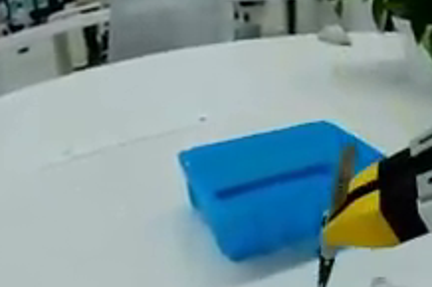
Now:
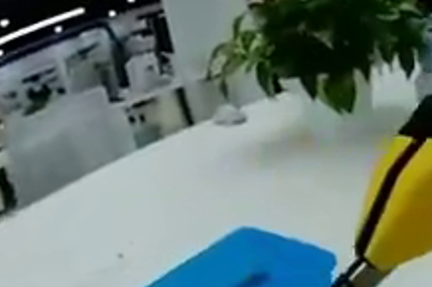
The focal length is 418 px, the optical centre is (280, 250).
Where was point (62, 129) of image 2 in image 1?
[166, 5]
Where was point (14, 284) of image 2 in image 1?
[94, 120]
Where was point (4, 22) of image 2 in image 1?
out of view
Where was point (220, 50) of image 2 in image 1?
out of view
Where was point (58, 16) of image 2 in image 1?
out of view
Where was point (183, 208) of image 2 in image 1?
[270, 98]
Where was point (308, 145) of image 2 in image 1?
[401, 82]
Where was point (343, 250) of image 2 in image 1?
hidden
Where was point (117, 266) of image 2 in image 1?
[198, 127]
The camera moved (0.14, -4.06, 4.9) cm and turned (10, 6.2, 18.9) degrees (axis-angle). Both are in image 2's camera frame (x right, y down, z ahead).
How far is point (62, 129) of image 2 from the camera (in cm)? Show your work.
Match in image 1: (166, 5)
Lens distortion: too large to triangulate
Estimated depth ~ 137.9 cm
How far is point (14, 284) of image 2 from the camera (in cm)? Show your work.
Match in image 1: (94, 120)
Lens distortion: too large to triangulate
Estimated depth ~ 55.4 cm
